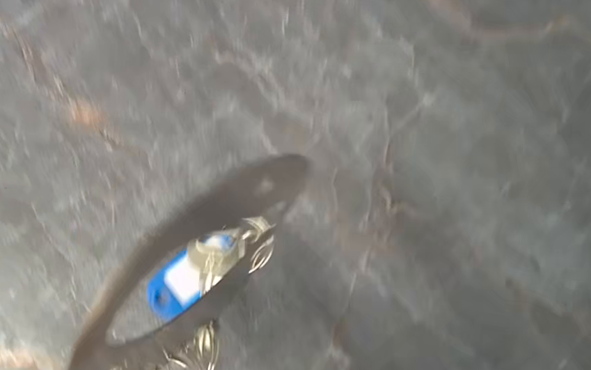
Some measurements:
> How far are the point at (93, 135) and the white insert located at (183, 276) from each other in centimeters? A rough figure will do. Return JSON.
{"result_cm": 8}
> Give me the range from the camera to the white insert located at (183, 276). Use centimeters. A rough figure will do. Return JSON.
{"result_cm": 20}
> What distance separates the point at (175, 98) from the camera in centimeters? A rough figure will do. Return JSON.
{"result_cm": 23}
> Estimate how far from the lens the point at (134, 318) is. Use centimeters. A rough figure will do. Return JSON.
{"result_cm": 20}
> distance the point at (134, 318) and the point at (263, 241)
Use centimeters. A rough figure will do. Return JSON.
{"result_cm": 7}
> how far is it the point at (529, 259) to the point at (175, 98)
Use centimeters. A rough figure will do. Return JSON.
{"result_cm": 17}
